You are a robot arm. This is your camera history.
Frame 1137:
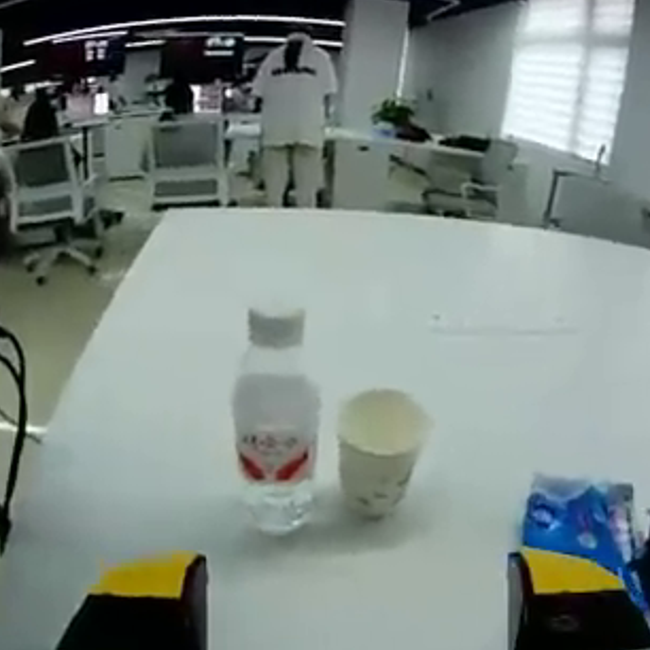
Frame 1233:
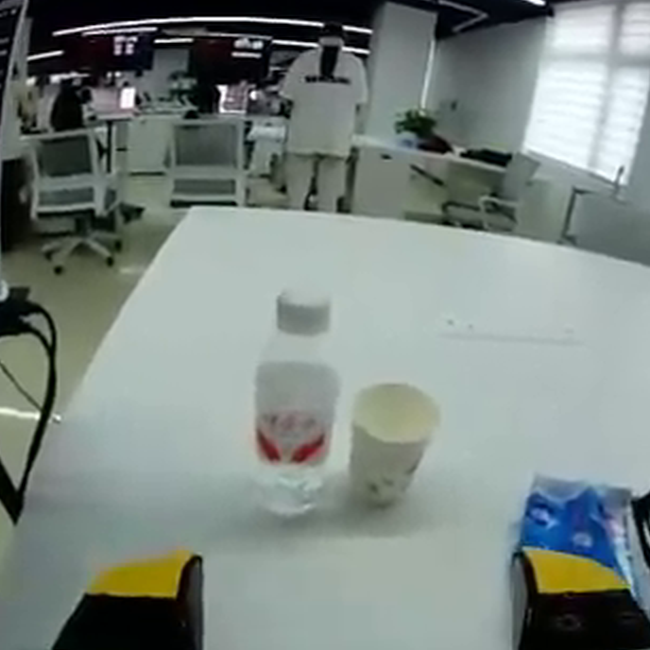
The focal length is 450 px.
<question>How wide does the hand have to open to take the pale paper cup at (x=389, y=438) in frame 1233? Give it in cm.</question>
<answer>About 6 cm, judging by the image.</answer>
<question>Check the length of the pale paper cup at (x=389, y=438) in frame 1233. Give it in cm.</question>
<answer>Looks like 10 cm.</answer>
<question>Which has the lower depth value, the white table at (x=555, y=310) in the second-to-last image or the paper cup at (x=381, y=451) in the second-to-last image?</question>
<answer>The paper cup is closer.</answer>
